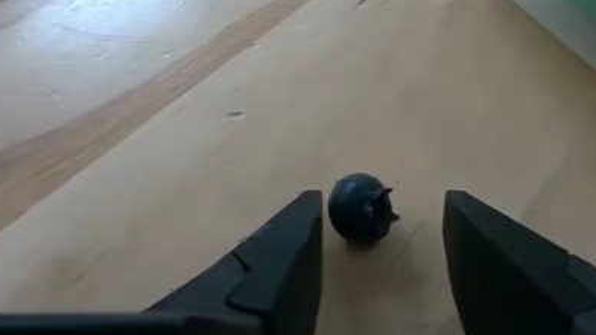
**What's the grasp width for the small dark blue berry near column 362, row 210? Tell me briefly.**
Width-wise, the small dark blue berry near column 362, row 210 comes in at 1.6 centimeters.

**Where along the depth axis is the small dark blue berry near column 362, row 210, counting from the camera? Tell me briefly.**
The small dark blue berry near column 362, row 210 is at a depth of 10.9 centimeters.

